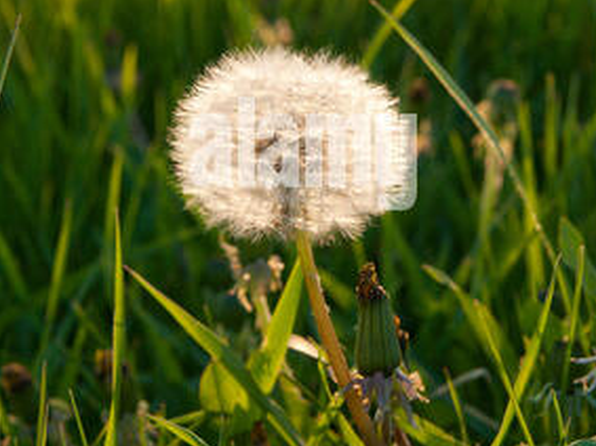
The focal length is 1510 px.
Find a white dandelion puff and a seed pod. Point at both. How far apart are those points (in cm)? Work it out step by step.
White dandelion puff: at (291, 146), depth ≈ 28.0 cm
Seed pod: at (375, 327), depth ≈ 27.7 cm
Offset across the image ≈ 3.7 cm
Depth offset = 28.0 − 27.7 = 0.3 cm
Straight-line distance = √(offset across the image² + depth offset²) = √(3.7² + 0.3²) = 3.7 cm
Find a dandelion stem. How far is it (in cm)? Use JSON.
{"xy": [338, 354], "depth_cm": 28.6}
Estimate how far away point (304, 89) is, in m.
0.29
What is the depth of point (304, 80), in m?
0.29
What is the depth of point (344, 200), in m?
0.28
